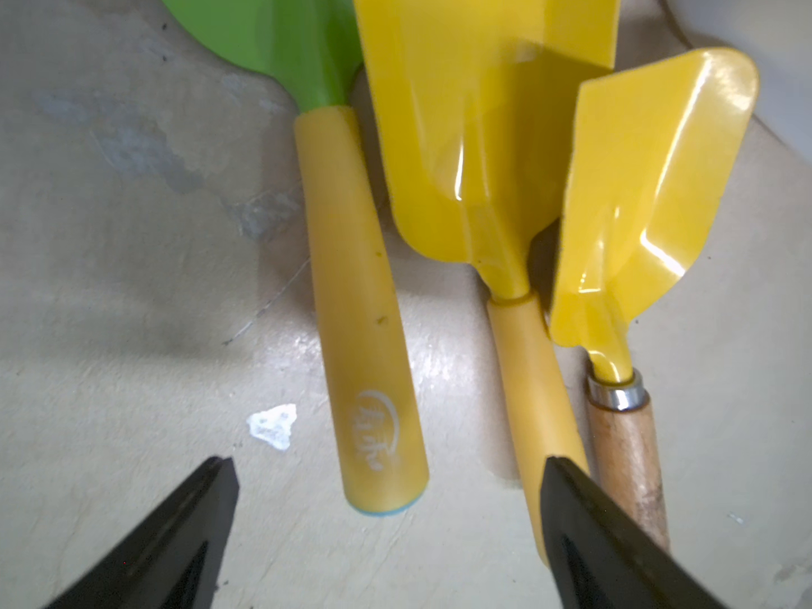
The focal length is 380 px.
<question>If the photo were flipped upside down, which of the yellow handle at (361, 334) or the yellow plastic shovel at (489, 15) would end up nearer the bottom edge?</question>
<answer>The yellow plastic shovel</answer>
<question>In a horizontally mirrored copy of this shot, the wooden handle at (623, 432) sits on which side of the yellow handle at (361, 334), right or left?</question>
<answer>Left</answer>
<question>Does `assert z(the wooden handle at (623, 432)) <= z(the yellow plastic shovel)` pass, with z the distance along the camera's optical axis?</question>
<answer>No</answer>
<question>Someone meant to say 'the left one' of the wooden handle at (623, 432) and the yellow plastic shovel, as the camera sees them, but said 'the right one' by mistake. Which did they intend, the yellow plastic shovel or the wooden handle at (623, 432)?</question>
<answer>The yellow plastic shovel</answer>
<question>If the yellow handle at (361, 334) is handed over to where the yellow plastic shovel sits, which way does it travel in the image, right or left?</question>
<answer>Right</answer>
